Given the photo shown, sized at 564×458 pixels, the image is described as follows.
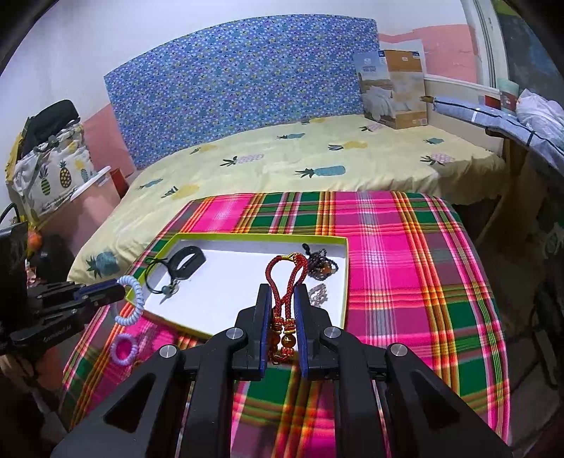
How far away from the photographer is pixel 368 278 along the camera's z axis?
0.245 m

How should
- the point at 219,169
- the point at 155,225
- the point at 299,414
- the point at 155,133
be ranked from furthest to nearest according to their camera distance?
the point at 155,133
the point at 219,169
the point at 155,225
the point at 299,414

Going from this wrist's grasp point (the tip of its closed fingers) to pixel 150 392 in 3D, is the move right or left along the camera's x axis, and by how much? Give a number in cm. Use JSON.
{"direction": "left", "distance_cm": 4.1}

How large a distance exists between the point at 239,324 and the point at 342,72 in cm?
163.6

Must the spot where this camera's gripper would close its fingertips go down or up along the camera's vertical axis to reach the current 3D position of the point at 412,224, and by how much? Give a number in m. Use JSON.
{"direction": "up", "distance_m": 0.056}

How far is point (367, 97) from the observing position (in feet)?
3.880

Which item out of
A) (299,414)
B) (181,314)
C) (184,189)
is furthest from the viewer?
(184,189)

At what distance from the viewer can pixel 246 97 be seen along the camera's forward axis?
117.6 centimetres

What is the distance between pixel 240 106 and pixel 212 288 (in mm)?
1313

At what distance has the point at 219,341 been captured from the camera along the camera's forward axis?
0.073 metres

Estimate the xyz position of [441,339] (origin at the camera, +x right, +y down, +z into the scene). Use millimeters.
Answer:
(166, 106, 160)

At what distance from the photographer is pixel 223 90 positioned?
1.116 metres

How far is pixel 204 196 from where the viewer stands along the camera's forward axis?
2.252 feet

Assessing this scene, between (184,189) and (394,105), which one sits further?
(394,105)

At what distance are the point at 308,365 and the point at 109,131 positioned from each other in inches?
67.97

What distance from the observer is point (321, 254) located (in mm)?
261

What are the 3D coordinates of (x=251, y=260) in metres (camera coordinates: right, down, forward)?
(-0.041, 0.033, 0.306)

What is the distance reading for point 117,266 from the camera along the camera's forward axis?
0.551 meters

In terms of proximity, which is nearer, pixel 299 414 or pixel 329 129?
pixel 299 414

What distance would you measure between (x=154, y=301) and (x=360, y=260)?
0.295m

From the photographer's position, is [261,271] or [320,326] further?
[261,271]

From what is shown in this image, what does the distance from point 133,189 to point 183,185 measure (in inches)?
17.73

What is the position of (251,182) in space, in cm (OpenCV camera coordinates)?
(-9.5, -17.8, 69.6)

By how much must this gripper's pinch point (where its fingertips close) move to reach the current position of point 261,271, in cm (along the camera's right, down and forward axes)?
(-2.7, 1.0, 15.6)

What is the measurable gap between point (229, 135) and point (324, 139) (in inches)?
25.07

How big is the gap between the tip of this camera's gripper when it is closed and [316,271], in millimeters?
134

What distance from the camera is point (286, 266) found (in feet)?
0.937
